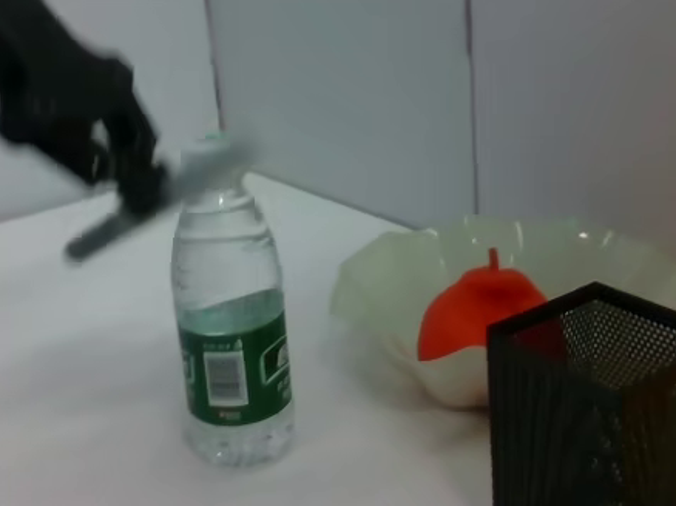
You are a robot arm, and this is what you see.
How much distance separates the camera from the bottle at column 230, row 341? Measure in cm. 48.6 centimetres
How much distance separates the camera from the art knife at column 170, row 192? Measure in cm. 49.7 centimetres
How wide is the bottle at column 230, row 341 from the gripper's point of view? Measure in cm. 5.7 centimetres
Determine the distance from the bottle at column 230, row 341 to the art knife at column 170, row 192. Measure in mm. 85 millimetres
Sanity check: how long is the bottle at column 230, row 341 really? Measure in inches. 6.0 inches
